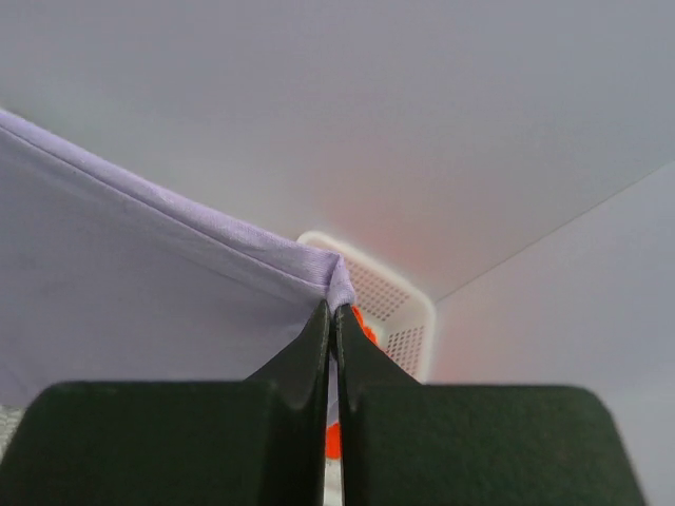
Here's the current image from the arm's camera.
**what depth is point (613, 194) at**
Roughly 46.9 centimetres.

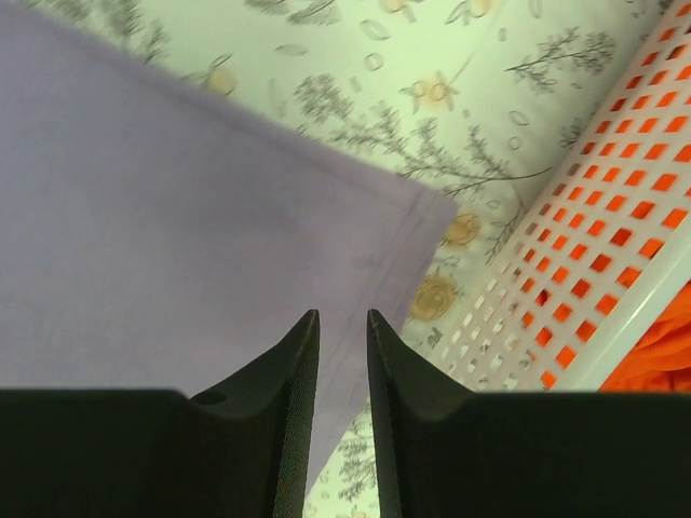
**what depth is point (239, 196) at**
Roughly 17.8 centimetres.

